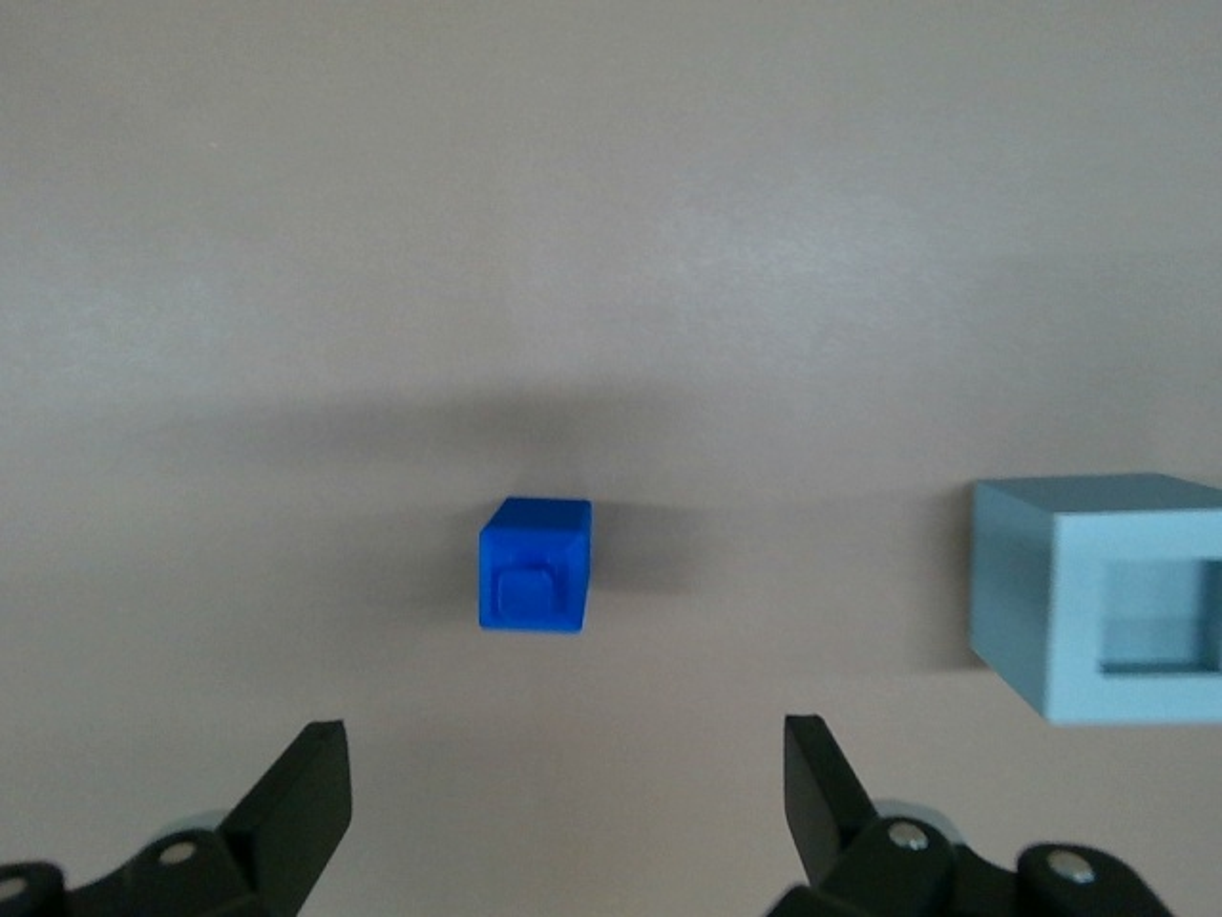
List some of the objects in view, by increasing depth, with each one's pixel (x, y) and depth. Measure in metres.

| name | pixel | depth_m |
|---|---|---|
| light blue box | [1096, 598] | 0.300 |
| blue cube | [533, 553] | 0.312 |

